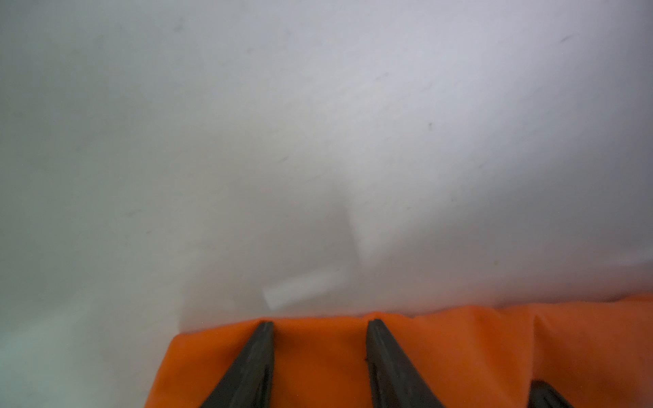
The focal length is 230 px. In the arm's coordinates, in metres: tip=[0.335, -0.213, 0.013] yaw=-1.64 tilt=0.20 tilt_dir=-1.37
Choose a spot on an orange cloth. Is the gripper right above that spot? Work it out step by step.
Orange cloth: at (318, 356)
Spot straight below the gripper: (323, 330)
Error right in the image ≈ -0.004 m
Error up in the image ≈ -0.005 m
Image right, in the arm's axes = (cos(yaw), sin(yaw)) = (cos(-1.64), sin(-1.64)) = (-0.069, -0.998)
Image up, in the arm's axes = (-sin(yaw), cos(yaw)) = (0.998, -0.069)
Move = error right × image right + error up × image up = -0.004 × (-0.069, -0.998) + (-0.005) × (0.998, -0.069) = (-0.005, 0.004) m
New position = tip + move = (0.335, -0.213) + (-0.005, 0.004) = (0.330, -0.209) m
Distance to move = √((-0.005)² + 0.004²) = 0.006 m
Lined up (within 0.02 m)? 0.006 < 0.02, so yes
